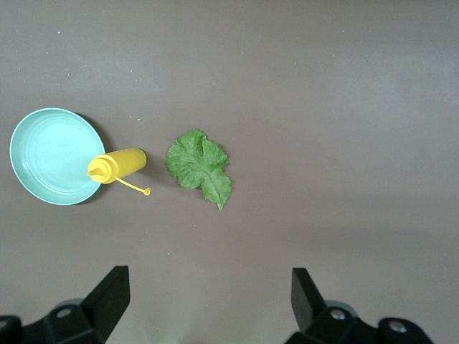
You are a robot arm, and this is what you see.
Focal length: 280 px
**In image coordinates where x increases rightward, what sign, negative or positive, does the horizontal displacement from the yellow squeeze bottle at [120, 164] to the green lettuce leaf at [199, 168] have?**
positive

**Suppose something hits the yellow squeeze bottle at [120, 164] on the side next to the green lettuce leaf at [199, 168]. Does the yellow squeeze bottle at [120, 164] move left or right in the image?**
left

